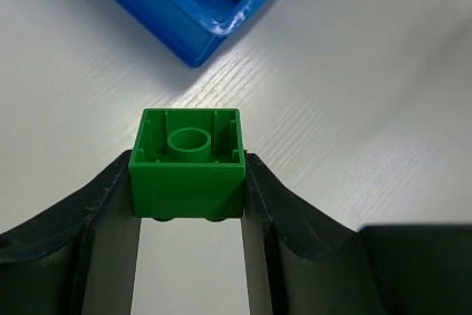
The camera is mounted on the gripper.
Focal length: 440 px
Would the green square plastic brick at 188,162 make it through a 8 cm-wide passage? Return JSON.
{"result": true}
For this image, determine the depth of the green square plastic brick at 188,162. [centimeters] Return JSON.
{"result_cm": 13.2}
